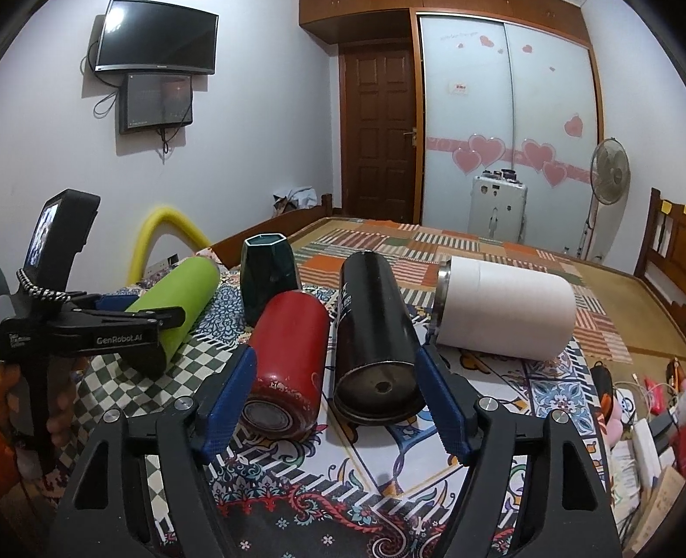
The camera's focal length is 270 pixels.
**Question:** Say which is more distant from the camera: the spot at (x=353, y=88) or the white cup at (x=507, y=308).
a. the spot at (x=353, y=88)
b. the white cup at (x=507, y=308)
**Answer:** a.

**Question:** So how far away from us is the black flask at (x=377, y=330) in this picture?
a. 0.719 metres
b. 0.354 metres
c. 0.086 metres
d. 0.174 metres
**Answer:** d.

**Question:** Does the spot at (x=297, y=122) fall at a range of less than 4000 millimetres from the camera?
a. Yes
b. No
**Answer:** a.

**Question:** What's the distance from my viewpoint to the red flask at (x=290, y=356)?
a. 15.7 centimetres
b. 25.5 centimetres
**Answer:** a.

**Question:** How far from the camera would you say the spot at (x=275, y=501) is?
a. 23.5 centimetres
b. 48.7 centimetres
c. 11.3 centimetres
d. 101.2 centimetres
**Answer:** c.

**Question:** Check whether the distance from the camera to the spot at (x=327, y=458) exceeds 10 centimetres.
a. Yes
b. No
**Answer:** a.

